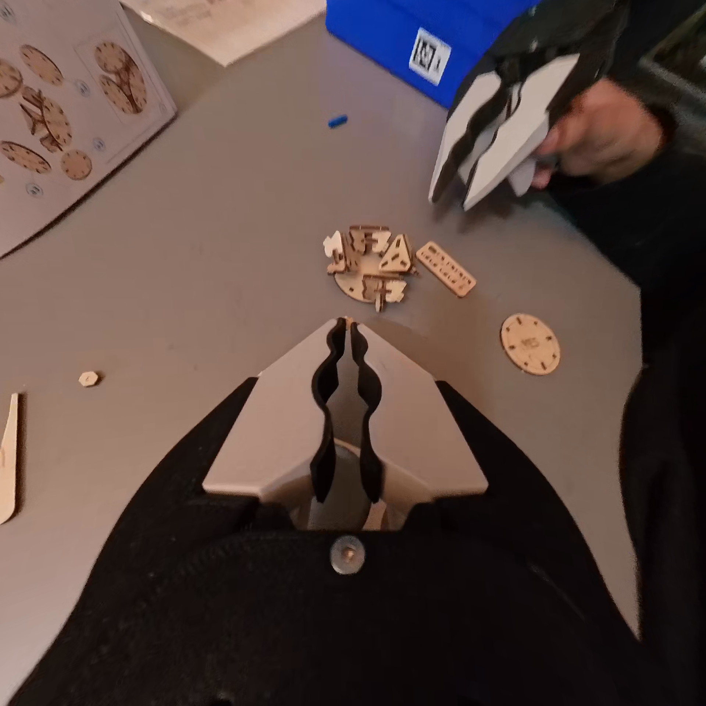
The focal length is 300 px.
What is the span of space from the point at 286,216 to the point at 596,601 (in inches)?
10.15

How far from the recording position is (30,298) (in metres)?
0.171

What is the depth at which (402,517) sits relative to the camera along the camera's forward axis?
0.163 metres

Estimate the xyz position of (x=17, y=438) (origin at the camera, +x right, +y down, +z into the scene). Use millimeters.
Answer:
(-164, 42, 145)

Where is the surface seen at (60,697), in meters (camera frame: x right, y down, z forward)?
(-0.038, 0.044, 0.038)

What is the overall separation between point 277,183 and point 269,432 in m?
0.239

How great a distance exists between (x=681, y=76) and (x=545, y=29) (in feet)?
15.245

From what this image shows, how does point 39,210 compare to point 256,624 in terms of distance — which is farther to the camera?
point 39,210

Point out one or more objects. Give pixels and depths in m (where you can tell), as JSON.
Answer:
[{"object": "worktop", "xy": [229, 229], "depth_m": 0.220}, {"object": "model", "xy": [366, 267]}, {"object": "disc", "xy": [530, 344], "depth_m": 0.240}]

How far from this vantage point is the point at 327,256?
23.1 cm

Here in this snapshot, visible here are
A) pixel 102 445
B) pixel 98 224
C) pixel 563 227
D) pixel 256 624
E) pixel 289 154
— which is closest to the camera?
pixel 256 624

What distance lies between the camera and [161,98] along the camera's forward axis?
0.232 meters

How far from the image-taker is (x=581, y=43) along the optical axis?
18.3 centimetres

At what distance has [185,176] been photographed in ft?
0.750

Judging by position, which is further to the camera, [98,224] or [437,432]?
[98,224]

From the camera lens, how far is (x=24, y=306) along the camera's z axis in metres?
0.169

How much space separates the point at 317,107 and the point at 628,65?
1516 mm

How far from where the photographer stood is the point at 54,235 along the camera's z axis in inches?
7.41
